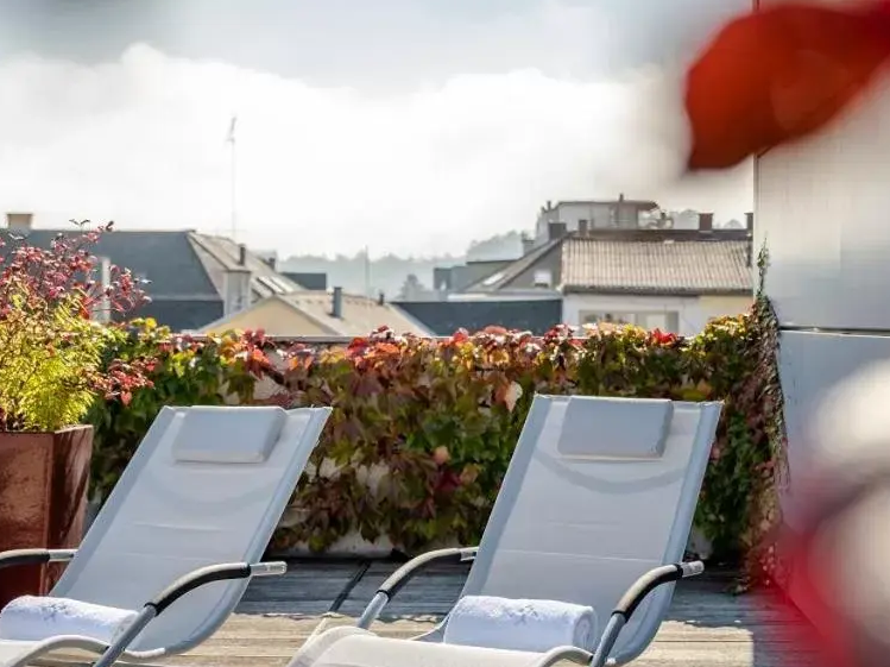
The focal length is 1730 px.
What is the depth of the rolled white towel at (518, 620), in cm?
397.1
